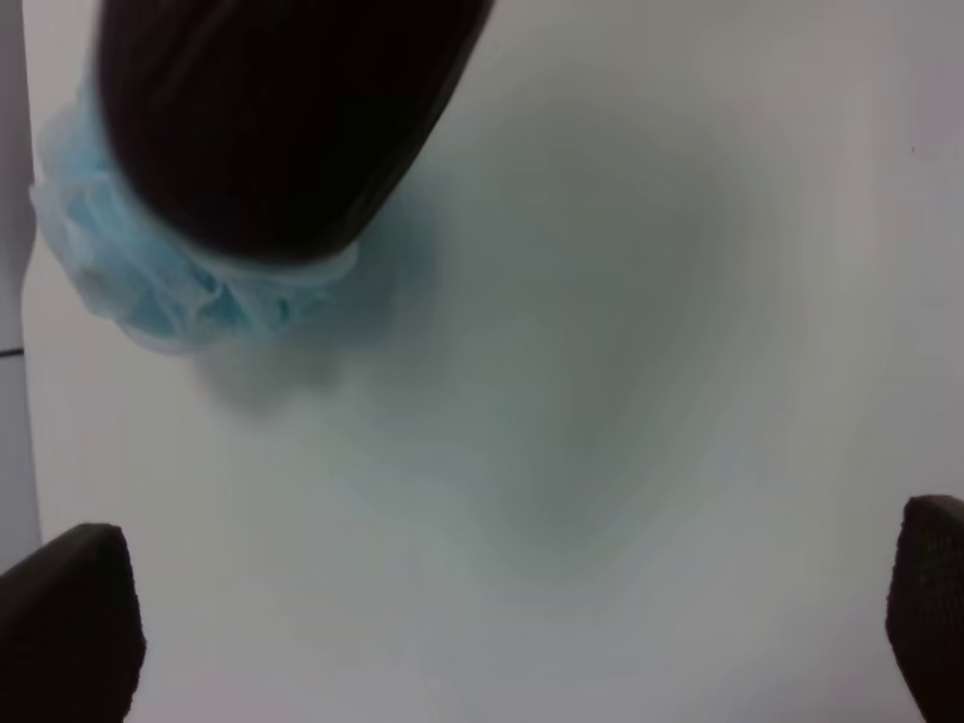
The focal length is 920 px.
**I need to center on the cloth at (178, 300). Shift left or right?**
Left, no doubt.

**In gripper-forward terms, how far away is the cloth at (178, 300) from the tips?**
Approx. 0.233 m.

